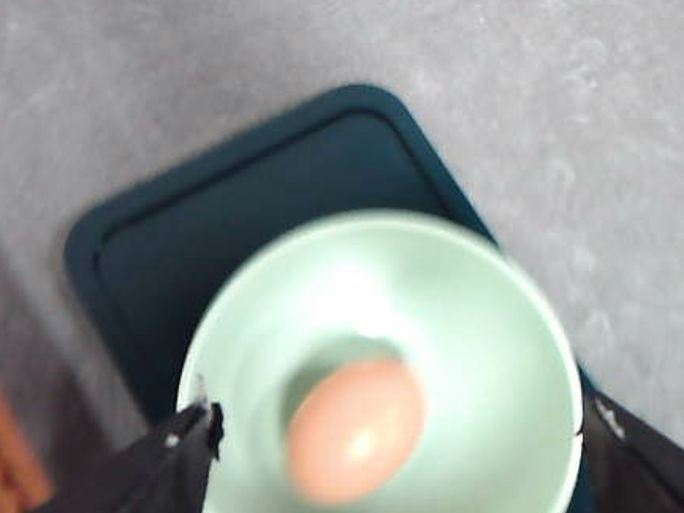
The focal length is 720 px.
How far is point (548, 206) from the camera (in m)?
0.332
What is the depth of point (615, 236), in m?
0.332
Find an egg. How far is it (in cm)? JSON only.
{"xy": [357, 426], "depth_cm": 27.9}
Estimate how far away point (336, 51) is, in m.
0.343
